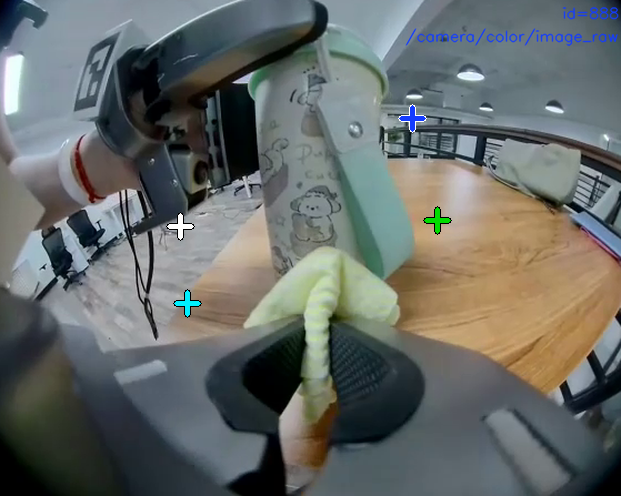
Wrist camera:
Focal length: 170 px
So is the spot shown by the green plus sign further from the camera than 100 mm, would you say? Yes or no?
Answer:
yes
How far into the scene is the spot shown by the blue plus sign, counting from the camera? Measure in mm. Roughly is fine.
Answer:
4181 mm
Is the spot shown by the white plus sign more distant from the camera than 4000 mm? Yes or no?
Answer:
no
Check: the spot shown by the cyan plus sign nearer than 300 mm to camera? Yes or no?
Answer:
yes
